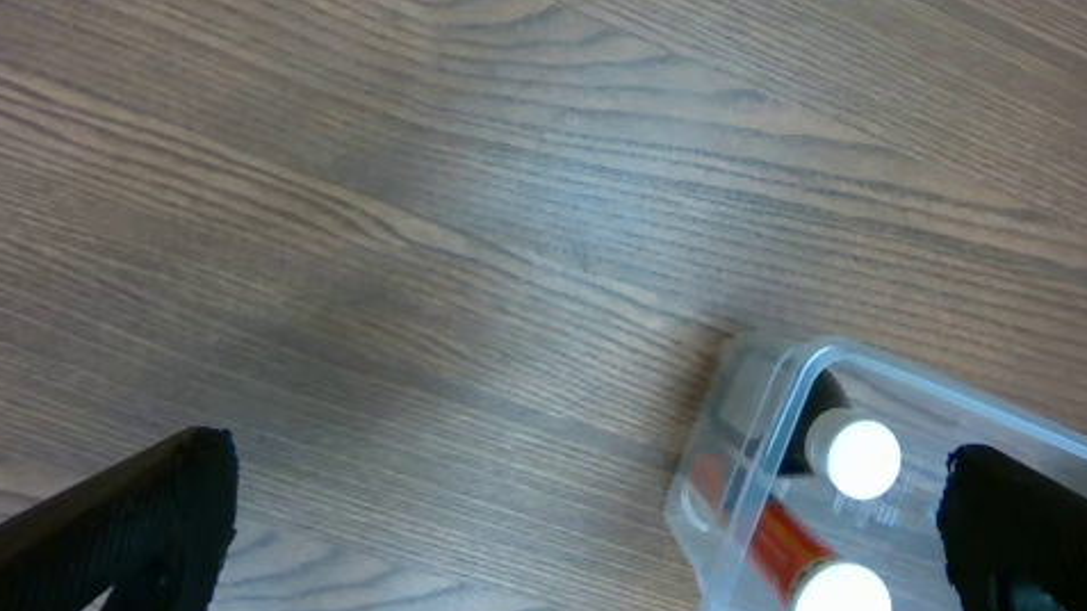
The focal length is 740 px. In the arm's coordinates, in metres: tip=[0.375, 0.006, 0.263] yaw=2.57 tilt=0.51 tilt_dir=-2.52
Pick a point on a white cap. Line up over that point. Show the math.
White cap: pixel (853, 450)
Where the gripper would land: (471, 286)
Gap right in the picture ≈ 0.135 m
Gap up in the picture ≈ -0.052 m
Picture right, in the arm's axes = (cos(yaw), sin(yaw)) = (cos(2.57), sin(2.57)) = (-0.841, 0.541)
Picture up, in the arm's axes = (-sin(yaw), cos(yaw)) = (-0.541, -0.841)
Move = gap right × picture right + gap up × picture up = 0.135 × (-0.841, 0.541) + (-0.052) × (-0.541, -0.841) = (-0.085, 0.117) m
New position = tip + move = (0.375, 0.006) + (-0.085, 0.117) = (0.290, 0.123) m
Distance to move = √((-0.085)² + 0.117²) = 0.145 m
Already lined up (within 0.02 m)? 0.145 ≥ 0.02, so no
